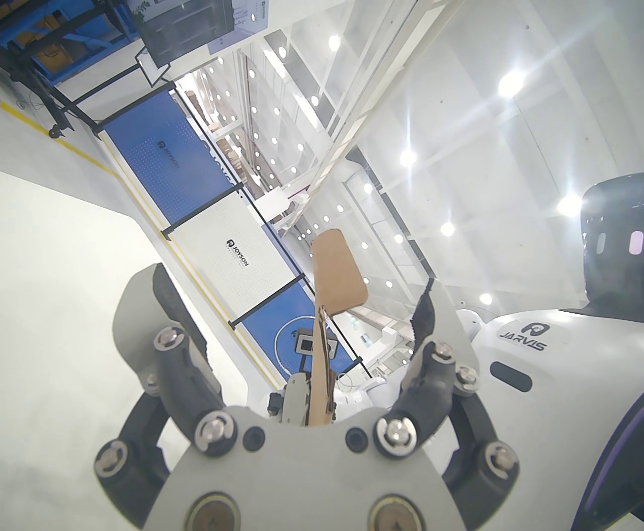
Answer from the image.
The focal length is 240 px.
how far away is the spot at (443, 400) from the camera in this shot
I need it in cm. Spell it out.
Seven centimetres.
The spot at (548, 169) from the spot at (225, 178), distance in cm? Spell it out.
Four hundred twenty-one centimetres.
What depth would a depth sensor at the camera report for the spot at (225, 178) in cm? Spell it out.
Three hundred seven centimetres.
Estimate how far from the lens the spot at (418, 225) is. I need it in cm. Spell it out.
Five hundred twenty-five centimetres.
